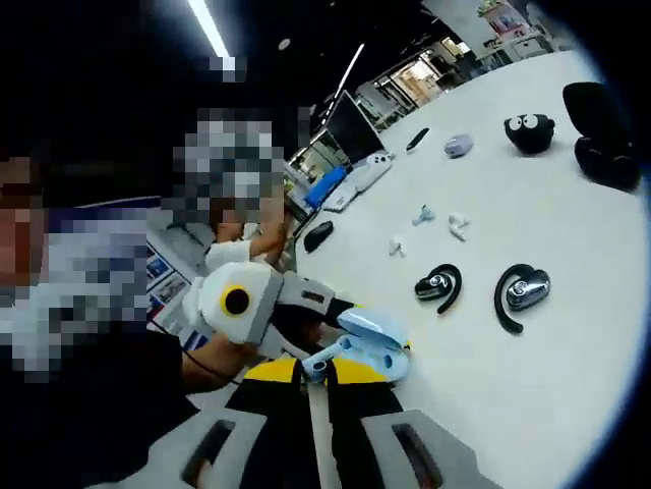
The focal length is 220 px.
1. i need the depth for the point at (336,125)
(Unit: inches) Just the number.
29.0
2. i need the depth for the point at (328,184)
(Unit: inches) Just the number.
45.3
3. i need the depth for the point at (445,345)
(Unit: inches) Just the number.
4.7
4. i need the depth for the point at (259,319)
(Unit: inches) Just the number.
7.4
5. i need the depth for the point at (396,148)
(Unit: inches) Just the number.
25.6
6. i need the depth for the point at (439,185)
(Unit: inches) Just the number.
10.3
